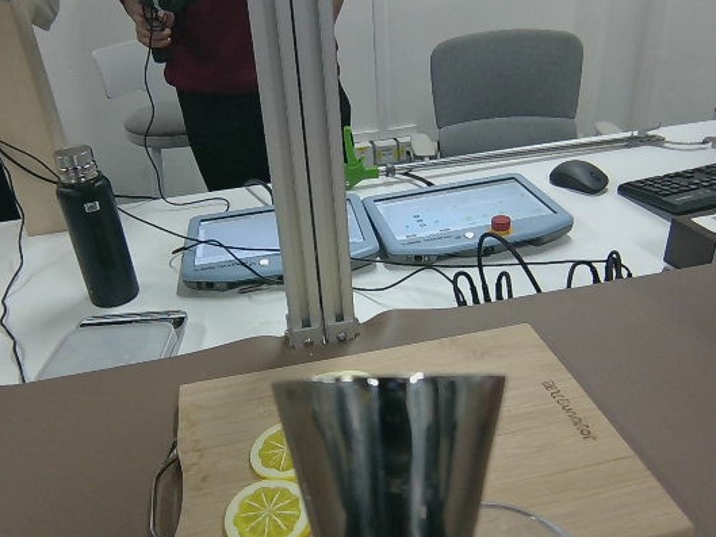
Query: Can you tell how far point (489, 348) is from the camera?
Result: 22.5 inches
Query: Depth to point (466, 114), please.
Result: 76.0 inches
Query: distance camera point (280, 15)
Result: 18.3 inches
